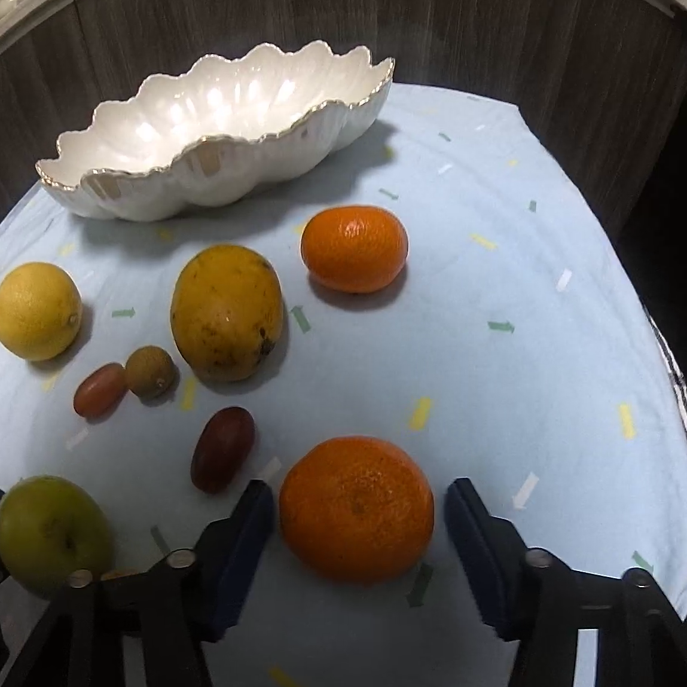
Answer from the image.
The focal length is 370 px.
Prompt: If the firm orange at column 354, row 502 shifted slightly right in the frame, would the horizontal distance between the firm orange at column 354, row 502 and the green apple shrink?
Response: No.

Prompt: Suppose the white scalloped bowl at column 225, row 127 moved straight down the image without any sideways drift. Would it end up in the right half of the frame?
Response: No.

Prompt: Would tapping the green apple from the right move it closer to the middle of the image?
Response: No.

